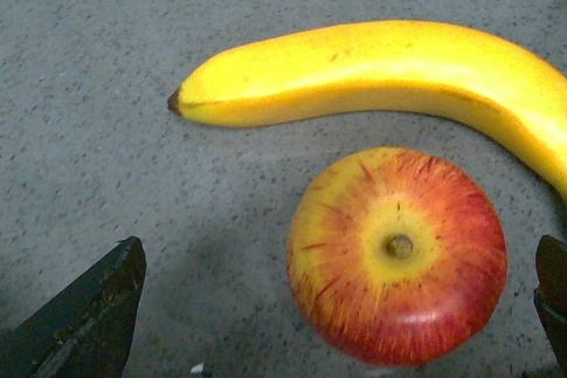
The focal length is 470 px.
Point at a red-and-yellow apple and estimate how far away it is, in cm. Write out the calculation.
Position in the image: (398, 259)
Edges: (287, 256), (505, 256)
Span in the image = 505 - 287 = 218 px
Physical span ≈ 6.4 cm
Depth = focal length · physical span / span in the image = 470 · 6.4 / 218 = 13.8 cm
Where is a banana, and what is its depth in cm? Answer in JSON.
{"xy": [451, 71], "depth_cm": 19.7}
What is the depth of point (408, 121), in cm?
22.6
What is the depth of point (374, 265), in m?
0.133
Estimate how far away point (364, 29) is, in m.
0.207
